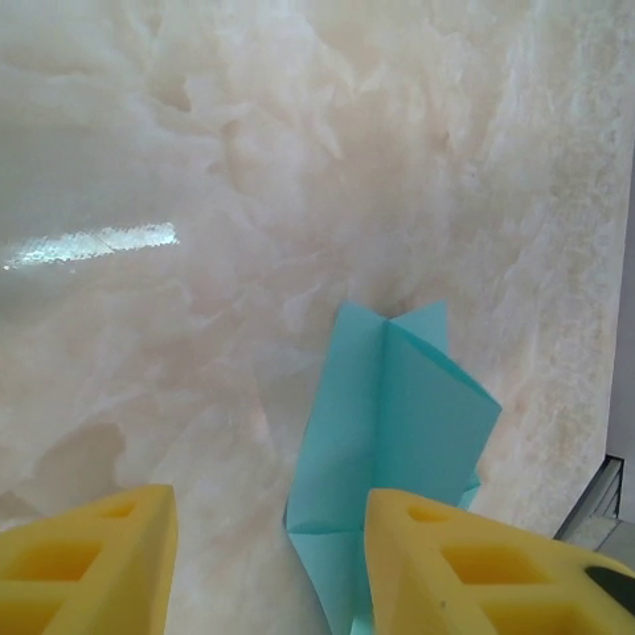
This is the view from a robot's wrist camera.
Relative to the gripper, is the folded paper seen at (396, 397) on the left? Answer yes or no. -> no
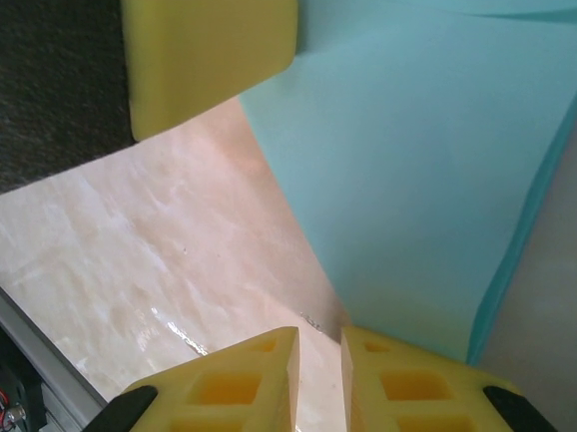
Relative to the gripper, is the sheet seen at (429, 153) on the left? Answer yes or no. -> no
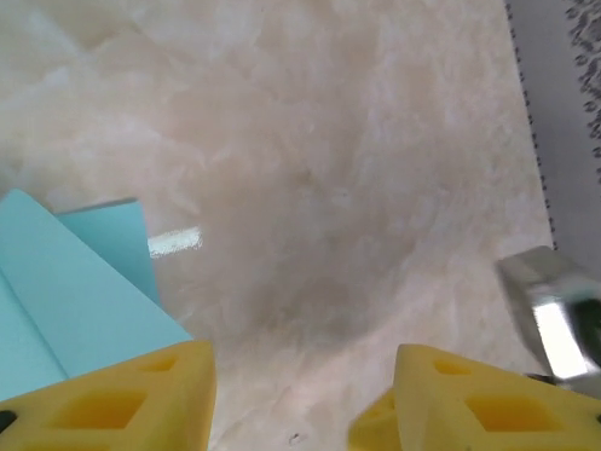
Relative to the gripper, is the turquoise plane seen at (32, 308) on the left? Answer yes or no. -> yes
